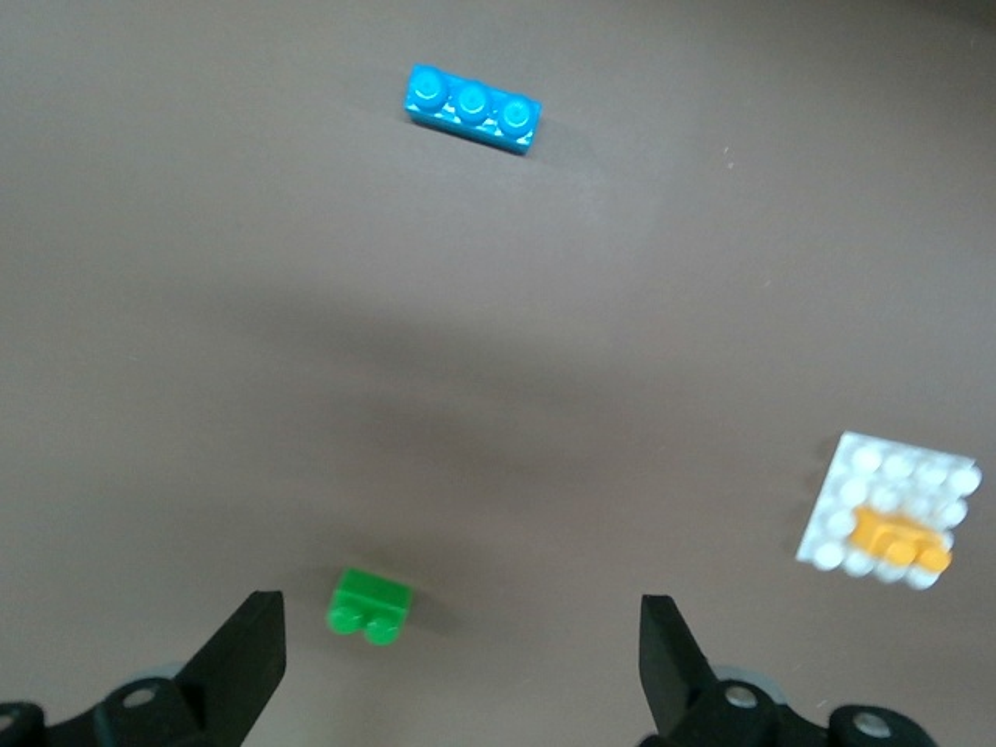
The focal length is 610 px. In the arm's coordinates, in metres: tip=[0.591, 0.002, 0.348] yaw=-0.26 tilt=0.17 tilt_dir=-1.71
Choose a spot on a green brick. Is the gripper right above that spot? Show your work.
Green brick: pixel (371, 606)
Where the gripper would land: (481, 344)
Gap right in the image ≈ -0.100 m
Gap up in the image ≈ -0.216 m
Image right, in the arm's axes = (cos(yaw), sin(yaw)) = (cos(-0.26), sin(-0.26)) = (0.966, -0.257)
Image up, in the arm's axes = (-sin(yaw), cos(yaw)) = (0.257, 0.966)
Move = gap right · image right + gap up · image up = -0.100 · (0.966, -0.257) + (-0.216) · (0.257, 0.966) = (-0.152, -0.183) m
Target = tip + move = (0.591, 0.002) + (-0.152, -0.183) = (0.439, -0.181) m
Length of the move = √((-0.152)² + (-0.183)²) = 0.238 m
Lined up (within 0.02 m)? 0.238 ≥ 0.02, so no
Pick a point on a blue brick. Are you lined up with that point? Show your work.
Blue brick: pixel (461, 108)
Where the gripper would land: (481, 344)
Gap right in the image ≈ -0.008 m
Gap up in the image ≈ 0.177 m
Image right, in the arm's axes = (cos(yaw), sin(yaw)) = (cos(-0.26), sin(-0.26)) = (0.966, -0.257)
Image up, in the arm's axes = (-sin(yaw), cos(yaw)) = (0.257, 0.966)
Move = gap right · image right + gap up · image up = -0.008 · (0.966, -0.257) + 0.177 · (0.257, 0.966) = (0.038, 0.173) m
Target = tip + move = (0.591, 0.002) + (0.038, 0.173) = (0.629, 0.175) m
Length of the move = √(0.038² + 0.173²) = 0.177 m
Lined up (within 0.02 m)? 0.177 ≥ 0.02, so no
